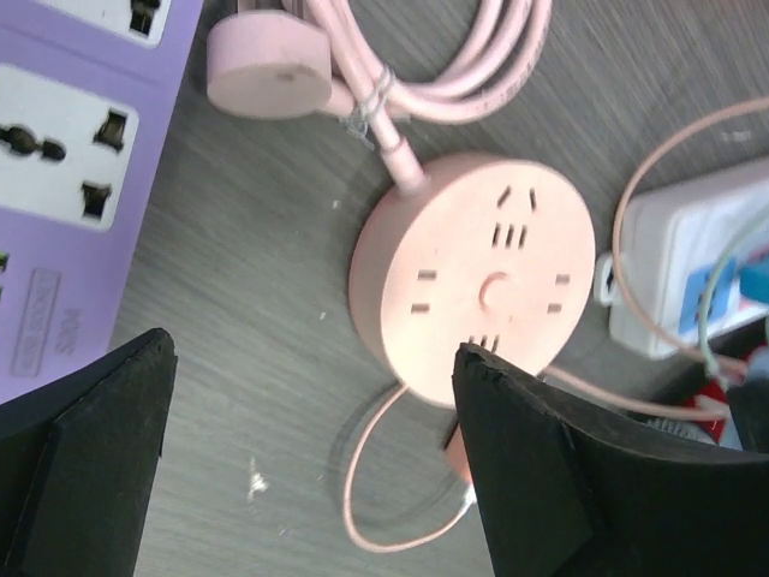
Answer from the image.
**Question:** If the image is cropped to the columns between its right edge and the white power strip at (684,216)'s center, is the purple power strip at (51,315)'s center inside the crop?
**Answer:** no

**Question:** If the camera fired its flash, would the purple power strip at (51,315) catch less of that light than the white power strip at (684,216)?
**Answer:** no

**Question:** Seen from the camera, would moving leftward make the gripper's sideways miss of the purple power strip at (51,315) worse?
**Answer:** no

